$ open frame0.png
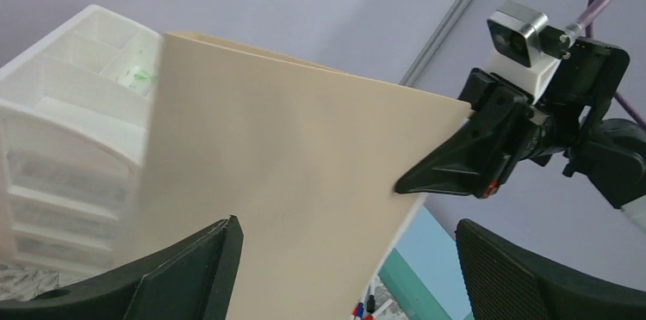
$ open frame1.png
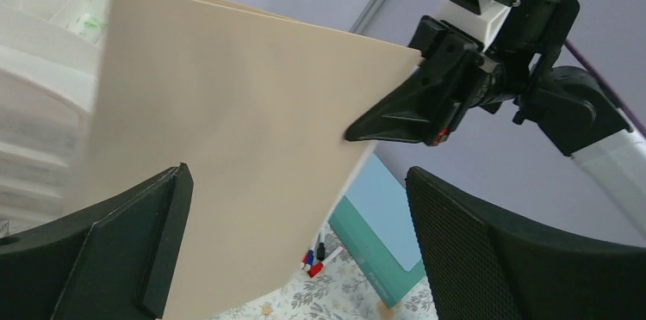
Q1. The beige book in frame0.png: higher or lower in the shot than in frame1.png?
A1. lower

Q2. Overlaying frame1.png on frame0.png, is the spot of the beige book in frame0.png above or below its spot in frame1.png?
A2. below

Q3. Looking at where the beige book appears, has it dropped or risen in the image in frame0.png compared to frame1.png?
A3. dropped

